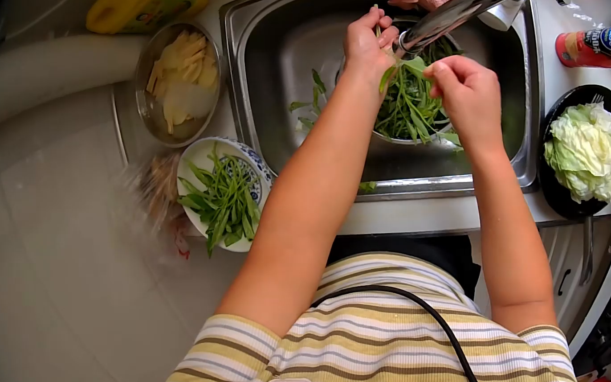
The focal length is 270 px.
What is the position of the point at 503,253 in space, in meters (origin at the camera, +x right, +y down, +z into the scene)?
(0.216, 0.068, 0.237)

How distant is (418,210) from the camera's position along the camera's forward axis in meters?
0.466

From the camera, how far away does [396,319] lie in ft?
0.721

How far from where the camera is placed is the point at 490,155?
0.219 metres

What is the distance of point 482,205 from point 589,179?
25.0 centimetres

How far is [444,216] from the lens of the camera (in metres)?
0.455

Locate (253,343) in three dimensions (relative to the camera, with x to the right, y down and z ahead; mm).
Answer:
(-46, 118, 189)

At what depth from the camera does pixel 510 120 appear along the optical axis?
437mm

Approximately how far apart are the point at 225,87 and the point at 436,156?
447 mm

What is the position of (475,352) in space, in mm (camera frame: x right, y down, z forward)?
(136, 137, 166)

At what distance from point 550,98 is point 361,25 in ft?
1.164

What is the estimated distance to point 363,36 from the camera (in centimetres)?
29.9

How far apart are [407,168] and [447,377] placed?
1.433 ft

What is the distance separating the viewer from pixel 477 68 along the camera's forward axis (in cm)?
21.7

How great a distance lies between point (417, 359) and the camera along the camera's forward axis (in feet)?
0.544

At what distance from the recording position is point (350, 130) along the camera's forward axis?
11.80 inches

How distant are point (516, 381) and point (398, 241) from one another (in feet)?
1.305
